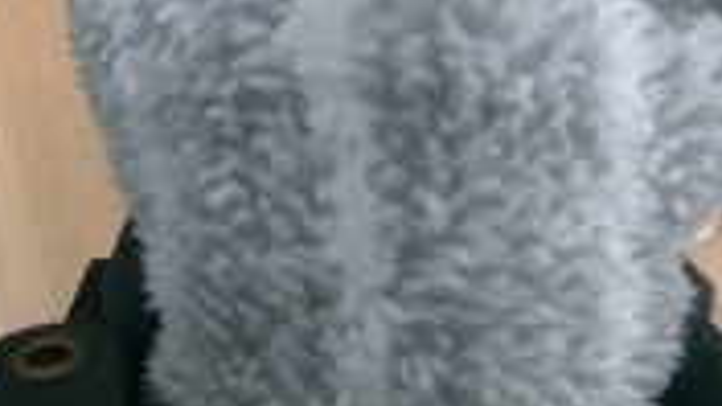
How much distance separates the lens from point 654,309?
0.249ft

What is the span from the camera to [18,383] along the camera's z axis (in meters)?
0.070

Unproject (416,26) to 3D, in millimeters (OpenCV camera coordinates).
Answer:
(4, -13, 66)

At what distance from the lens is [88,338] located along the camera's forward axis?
0.255 ft

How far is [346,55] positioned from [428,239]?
0.050 feet

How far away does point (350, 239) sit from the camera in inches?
2.72

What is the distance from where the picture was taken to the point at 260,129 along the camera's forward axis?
0.068 m

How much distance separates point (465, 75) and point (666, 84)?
0.055 feet

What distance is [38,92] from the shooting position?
249mm

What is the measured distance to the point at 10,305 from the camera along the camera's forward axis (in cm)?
23.4

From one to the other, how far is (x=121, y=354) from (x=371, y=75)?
33 mm

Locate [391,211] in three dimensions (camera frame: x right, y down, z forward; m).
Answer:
(0.002, 0.001, 0.069)

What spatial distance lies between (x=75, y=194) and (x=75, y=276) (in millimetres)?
23

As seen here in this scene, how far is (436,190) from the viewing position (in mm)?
68

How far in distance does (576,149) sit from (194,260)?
31mm

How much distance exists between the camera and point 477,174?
2.66 inches

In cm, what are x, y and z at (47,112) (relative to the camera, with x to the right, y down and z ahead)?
(-9.0, -2.6, 24.8)
